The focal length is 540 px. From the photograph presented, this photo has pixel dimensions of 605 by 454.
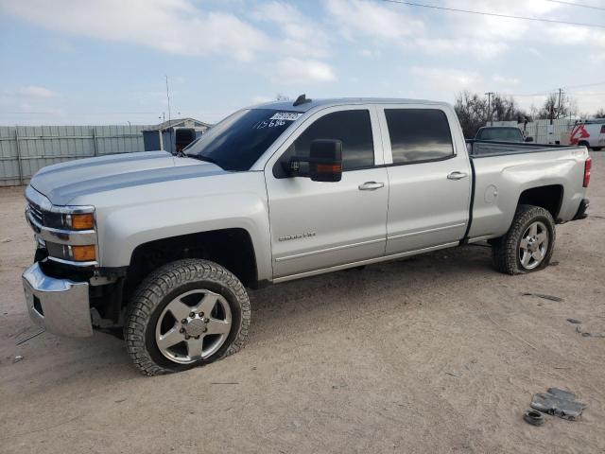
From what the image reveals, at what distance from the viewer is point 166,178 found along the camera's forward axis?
3.77 meters

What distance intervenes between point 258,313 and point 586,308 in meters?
3.00

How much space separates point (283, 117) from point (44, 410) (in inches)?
107

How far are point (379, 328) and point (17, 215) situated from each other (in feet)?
30.7

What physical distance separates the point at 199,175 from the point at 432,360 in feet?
7.01

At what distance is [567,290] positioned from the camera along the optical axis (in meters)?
5.48

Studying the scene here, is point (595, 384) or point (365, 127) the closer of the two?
point (595, 384)

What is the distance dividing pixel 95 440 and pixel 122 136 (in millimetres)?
19950

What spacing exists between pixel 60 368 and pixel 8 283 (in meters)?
2.48

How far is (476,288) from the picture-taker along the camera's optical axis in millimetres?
5594

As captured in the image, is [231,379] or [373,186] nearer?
[231,379]

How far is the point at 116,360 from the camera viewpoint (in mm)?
4105

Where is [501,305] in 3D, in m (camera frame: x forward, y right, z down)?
(5.09, 1.86, 0.73)

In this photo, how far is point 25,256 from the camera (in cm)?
710

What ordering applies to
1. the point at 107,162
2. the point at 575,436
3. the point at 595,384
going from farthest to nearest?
the point at 107,162 > the point at 595,384 > the point at 575,436

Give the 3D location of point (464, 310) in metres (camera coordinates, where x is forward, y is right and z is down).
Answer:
(4.96, 1.47, 0.76)

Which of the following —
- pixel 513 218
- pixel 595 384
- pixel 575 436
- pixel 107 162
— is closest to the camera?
pixel 575 436

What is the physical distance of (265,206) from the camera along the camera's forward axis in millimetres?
3975

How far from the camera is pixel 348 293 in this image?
547 cm

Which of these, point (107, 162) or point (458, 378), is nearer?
point (458, 378)

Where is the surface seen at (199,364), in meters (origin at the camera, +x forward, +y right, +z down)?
(3.88, -0.73, 0.98)

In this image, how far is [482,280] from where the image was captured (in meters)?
5.84

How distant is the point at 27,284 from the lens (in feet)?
12.0
